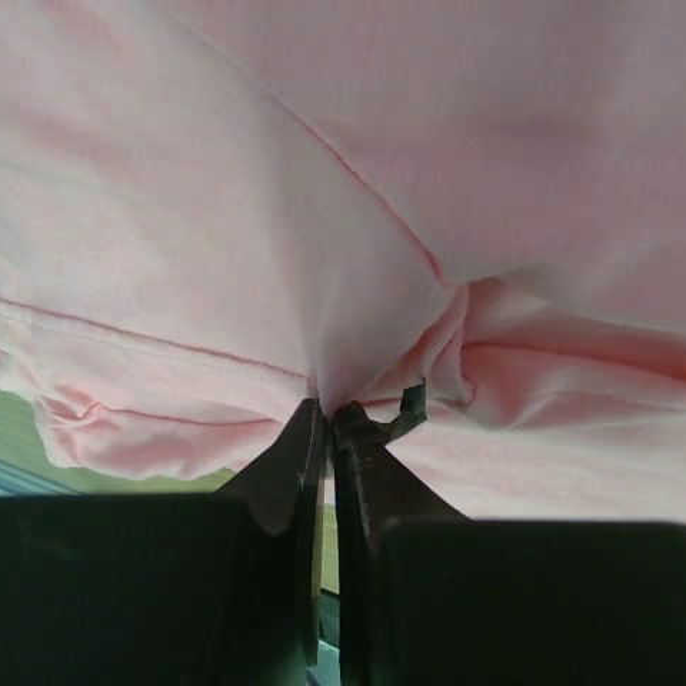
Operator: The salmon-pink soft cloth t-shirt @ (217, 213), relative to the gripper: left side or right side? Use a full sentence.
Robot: The side of the gripper that the salmon-pink soft cloth t-shirt @ (217, 213) is on is the left.
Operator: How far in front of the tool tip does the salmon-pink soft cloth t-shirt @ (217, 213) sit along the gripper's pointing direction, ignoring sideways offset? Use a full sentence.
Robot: In the gripper's forward direction, the gap from the tips to the salmon-pink soft cloth t-shirt @ (217, 213) measures 1.6 cm.
